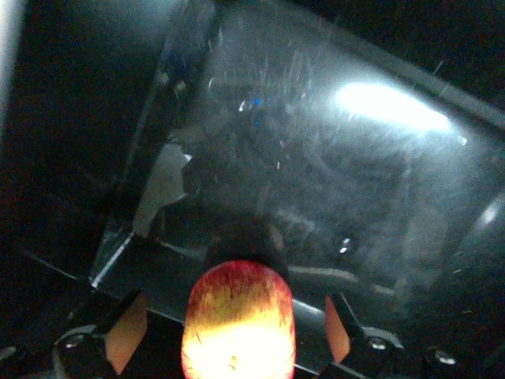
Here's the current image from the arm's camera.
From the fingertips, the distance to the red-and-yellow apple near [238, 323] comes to 1.2cm.
